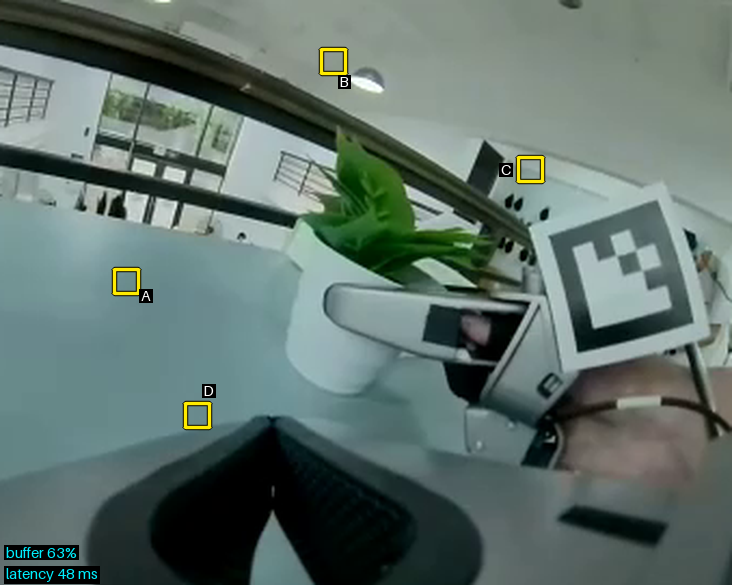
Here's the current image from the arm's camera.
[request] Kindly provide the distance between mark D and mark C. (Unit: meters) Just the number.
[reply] 6.402
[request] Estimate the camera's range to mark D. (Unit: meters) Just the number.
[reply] 0.164
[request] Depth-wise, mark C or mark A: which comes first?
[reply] mark A
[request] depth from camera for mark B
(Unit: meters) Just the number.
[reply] 5.429
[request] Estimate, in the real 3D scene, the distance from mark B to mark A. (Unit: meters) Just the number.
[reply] 6.834
